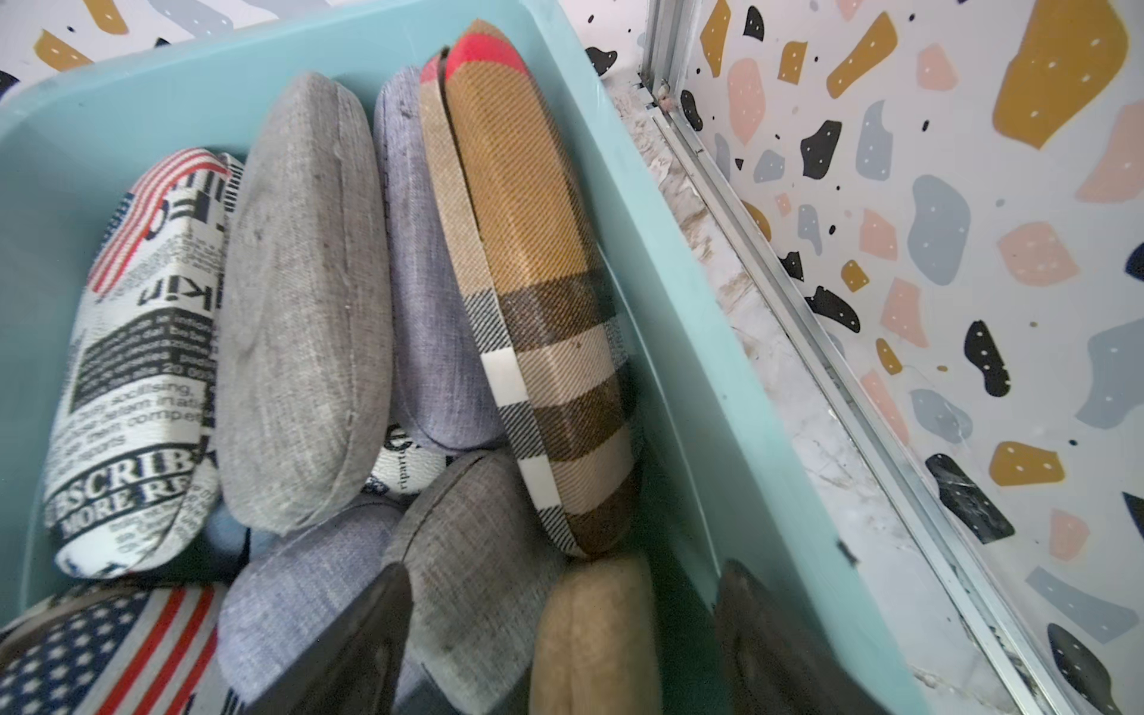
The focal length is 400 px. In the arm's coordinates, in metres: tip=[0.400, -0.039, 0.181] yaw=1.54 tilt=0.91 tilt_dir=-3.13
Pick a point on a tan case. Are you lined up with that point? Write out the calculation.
Tan case: pixel (596, 632)
Spot straight below the gripper: (569, 580)
Error right in the picture ≈ 0.007 m
Error up in the picture ≈ -0.011 m
Picture right, in the arm's axes = (cos(yaw), sin(yaw)) = (cos(1.54), sin(1.54)) = (0.031, 1.000)
Picture up, in the arm's axes = (-sin(yaw), cos(yaw)) = (-1.000, 0.031)
Move = error right × picture right + error up × picture up = 0.007 × (0.031, 1.000) + (-0.011) × (-1.000, 0.031) = (0.011, 0.007) m
Target = tip + move = (0.400, -0.039) + (0.011, 0.007) = (0.411, -0.032) m
Length of the move = √(0.011² + 0.007²) = 0.013 m
Lined up (within 0.02 m)? 0.013 < 0.02, so yes
